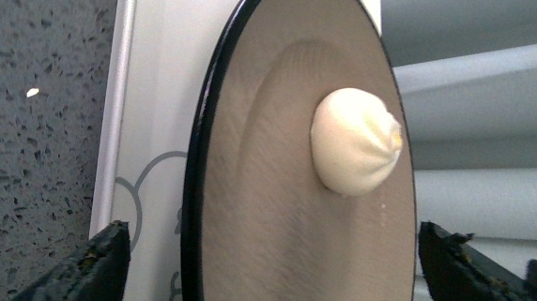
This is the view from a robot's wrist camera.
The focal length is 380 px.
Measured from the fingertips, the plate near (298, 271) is 0.093 m away.
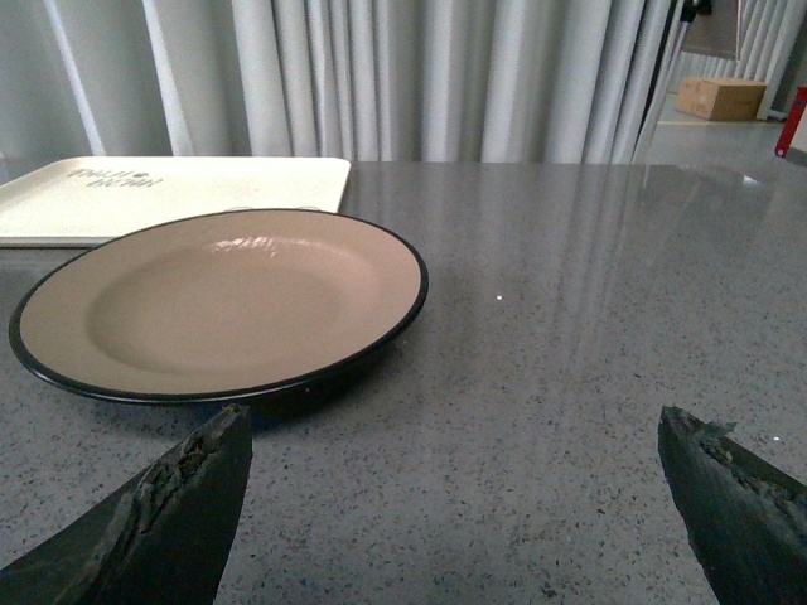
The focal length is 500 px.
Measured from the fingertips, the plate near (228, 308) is 0.251 m away.
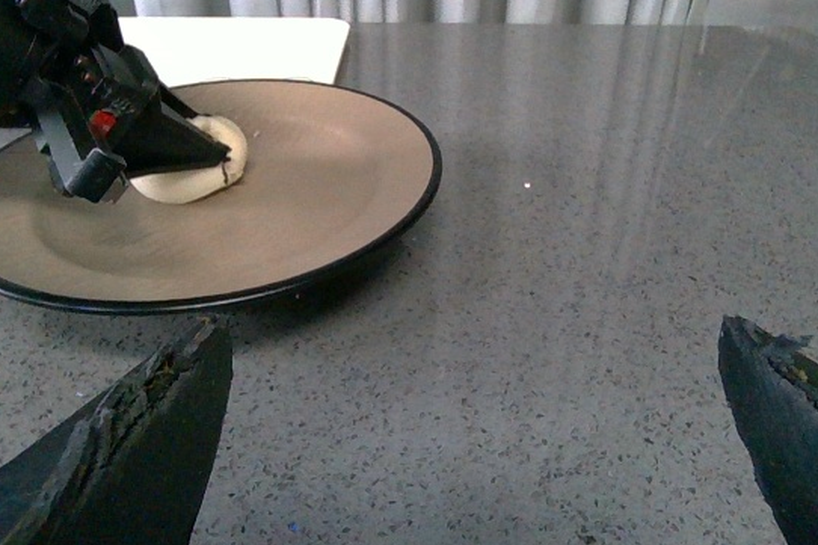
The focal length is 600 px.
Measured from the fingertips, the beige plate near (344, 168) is 0.240 m away.
